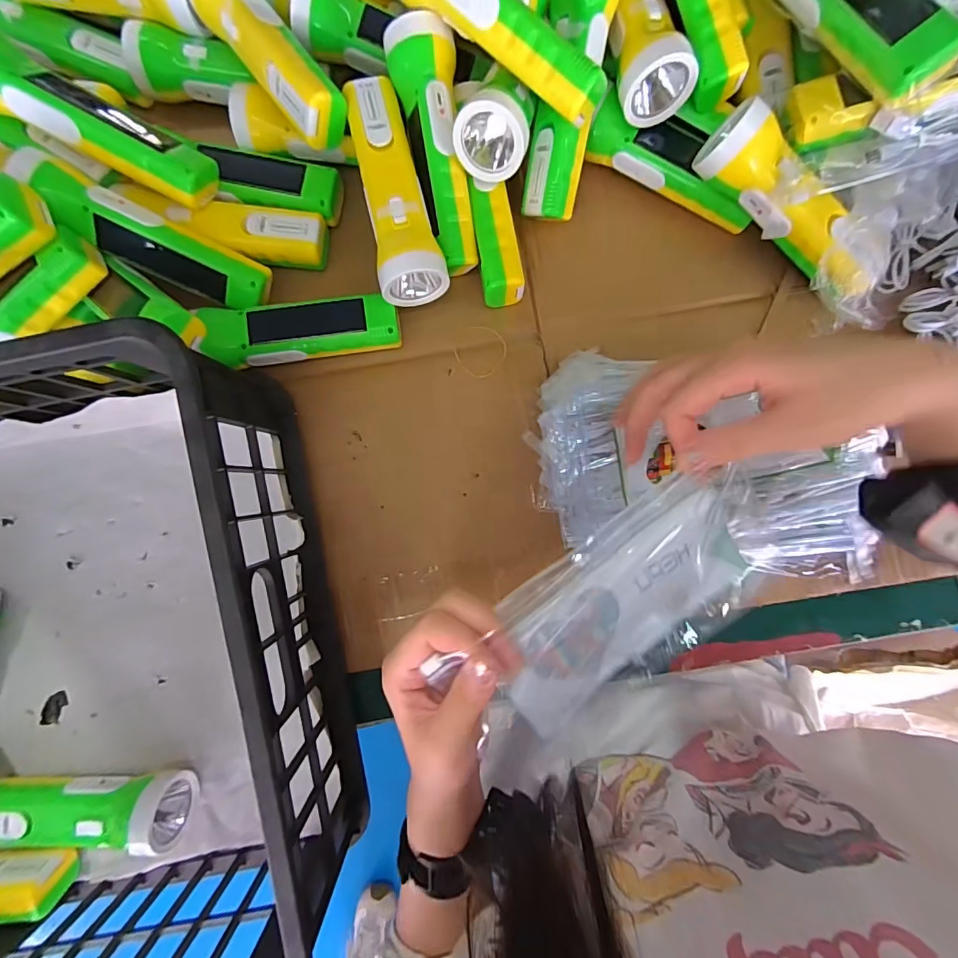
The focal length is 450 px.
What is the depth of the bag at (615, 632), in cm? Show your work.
Edges: (488, 721), (741, 491)
Actual size ≈ 20.0 cm
Size in pixels = sqrt((741 - 488)^2 + (721 - 491)^2) = 342 px
Depth = focal length * actual size / size in pixels = 450 * 20.0 / 342 = 26.3 cm
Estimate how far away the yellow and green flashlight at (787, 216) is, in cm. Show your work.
Edges: (710, 135), (867, 284)
Actual size ≈ 16.6 cm
Size in pixels = sqrt((867 - 710)^2 + (284 - 135)^2) = 216 px
Depth = focal length * actual size / size in pixels = 450 * 16.6 / 216 = 34.6 cm
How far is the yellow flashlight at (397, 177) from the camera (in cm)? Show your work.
Edges: (363, 78), (421, 305)
Actual size ≈ 18.7 cm
Size in pixels = sqrt((421 - 363)^2 + (305 - 78)^2) = 234 px
Depth = focal length * actual size / size in pixels = 450 * 18.7 / 234 = 36.0 cm
